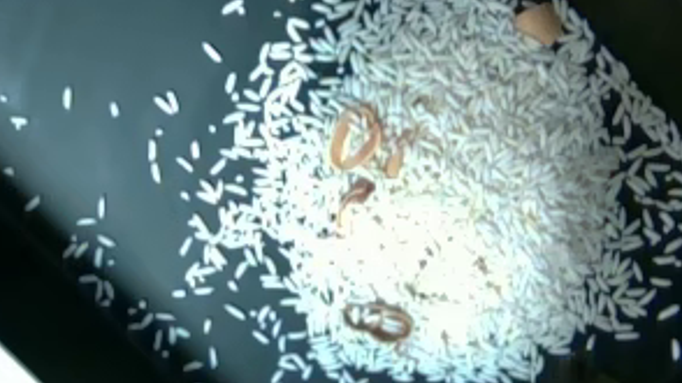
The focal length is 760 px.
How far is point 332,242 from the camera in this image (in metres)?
0.234

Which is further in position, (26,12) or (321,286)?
(321,286)

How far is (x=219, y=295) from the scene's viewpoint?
0.236 meters

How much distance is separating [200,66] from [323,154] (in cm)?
4.5

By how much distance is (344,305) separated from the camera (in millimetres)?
239

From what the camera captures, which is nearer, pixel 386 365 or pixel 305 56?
pixel 305 56

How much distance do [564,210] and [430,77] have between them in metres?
0.056

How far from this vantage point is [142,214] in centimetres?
22.8

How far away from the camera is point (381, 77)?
224 millimetres

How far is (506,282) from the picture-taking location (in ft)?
0.773

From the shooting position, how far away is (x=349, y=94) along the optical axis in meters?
0.224

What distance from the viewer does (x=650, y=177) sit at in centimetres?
24.0

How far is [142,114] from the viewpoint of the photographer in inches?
8.71

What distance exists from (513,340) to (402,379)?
0.037m

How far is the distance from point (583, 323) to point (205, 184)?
12.5 cm

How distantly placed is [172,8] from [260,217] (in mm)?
68

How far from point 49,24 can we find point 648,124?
18.1 cm

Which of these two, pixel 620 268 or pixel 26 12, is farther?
pixel 620 268

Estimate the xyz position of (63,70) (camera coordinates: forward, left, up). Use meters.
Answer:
(0.216, 0.084, 0.036)

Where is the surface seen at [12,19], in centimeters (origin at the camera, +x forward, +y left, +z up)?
(21.2, 9.8, 5.1)

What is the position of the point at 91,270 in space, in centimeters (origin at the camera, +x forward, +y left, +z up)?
(23.1, 7.9, -2.5)
